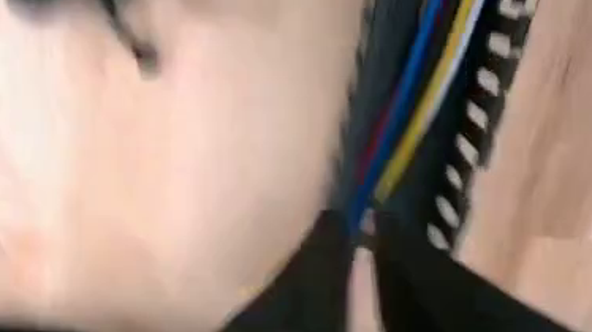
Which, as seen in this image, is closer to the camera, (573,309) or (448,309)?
(448,309)

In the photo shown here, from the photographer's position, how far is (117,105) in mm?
222

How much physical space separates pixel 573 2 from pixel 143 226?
0.214m

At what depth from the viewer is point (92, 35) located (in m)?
0.210

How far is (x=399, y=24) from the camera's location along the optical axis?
0.614ft

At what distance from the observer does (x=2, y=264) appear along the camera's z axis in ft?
0.833

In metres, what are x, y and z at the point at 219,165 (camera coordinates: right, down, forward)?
(-0.034, -0.001, 0.232)

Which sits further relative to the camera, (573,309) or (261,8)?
(573,309)

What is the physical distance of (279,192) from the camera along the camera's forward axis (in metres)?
0.237

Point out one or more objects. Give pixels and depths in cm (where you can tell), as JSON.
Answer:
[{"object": "duct", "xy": [502, 62], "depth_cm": 19.6}, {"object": "cables", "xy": [442, 30]}]

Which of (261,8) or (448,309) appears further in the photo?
(261,8)

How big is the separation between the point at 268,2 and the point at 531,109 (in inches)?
4.86

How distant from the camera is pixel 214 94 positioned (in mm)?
220

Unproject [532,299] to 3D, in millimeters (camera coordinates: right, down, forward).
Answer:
(122, 69, 261)

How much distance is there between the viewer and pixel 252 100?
221mm

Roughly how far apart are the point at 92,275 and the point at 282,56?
14.3 centimetres

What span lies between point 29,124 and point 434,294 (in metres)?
0.210

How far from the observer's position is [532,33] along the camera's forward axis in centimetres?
20.8
